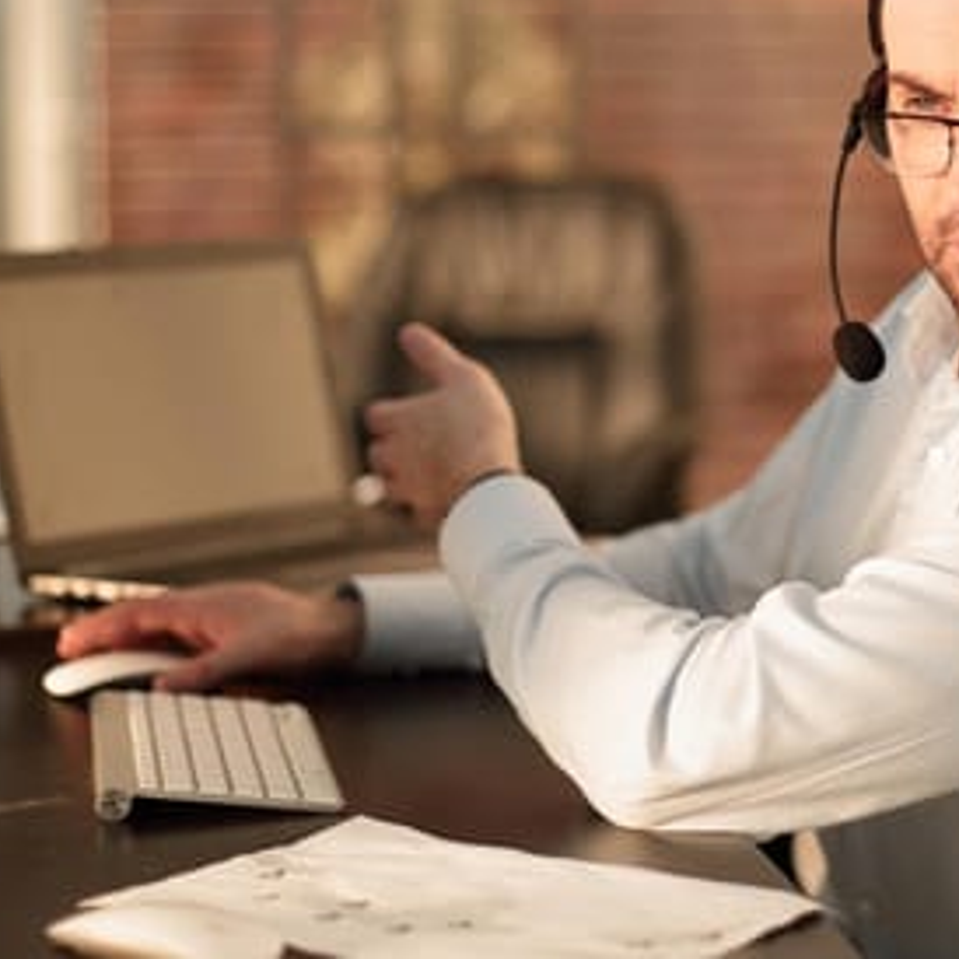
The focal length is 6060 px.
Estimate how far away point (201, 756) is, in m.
2.850
